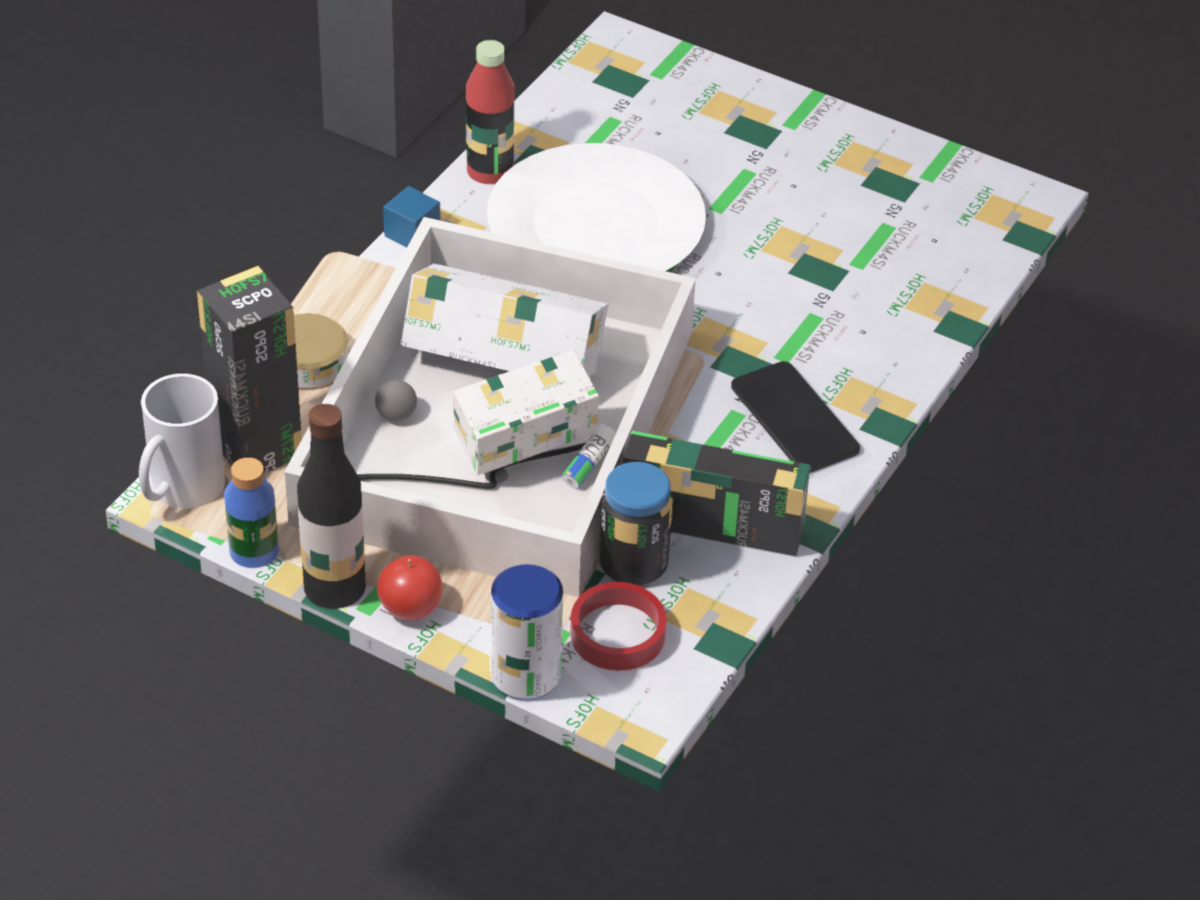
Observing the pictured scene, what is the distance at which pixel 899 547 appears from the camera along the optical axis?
3.899 metres

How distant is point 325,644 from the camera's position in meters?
3.748

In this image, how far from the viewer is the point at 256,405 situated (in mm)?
2809

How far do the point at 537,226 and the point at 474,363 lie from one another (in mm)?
229

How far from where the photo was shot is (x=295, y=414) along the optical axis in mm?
2850

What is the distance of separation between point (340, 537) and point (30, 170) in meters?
1.906

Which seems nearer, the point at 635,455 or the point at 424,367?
the point at 635,455

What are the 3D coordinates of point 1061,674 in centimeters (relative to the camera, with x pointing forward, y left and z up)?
(374.6, -60.2, -29.3)

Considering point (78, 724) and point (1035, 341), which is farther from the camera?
point (1035, 341)

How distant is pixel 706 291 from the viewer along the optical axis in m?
3.091

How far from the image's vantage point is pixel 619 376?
298.8 cm

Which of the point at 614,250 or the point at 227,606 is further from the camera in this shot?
the point at 227,606

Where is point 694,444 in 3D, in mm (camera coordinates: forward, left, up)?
(2793, -92, 5)

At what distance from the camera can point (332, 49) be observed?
14.345ft

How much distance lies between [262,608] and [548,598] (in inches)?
49.18

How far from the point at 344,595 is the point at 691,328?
0.523m

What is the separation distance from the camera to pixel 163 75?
4.585 meters
